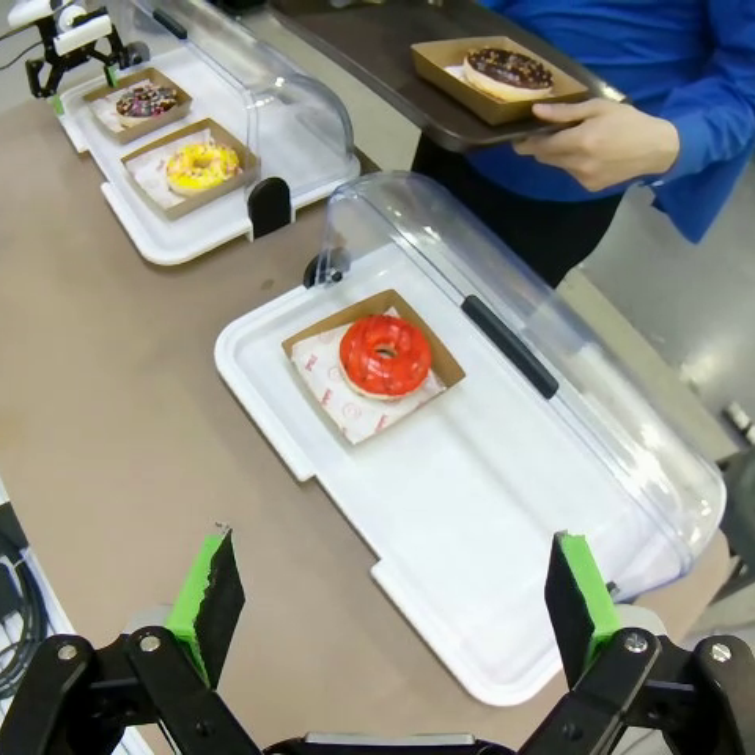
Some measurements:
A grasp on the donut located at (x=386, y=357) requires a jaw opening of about 0.091 m.
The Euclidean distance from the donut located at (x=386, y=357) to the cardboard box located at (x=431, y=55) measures 0.295 m.
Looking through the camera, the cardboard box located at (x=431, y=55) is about 0.453 m away.
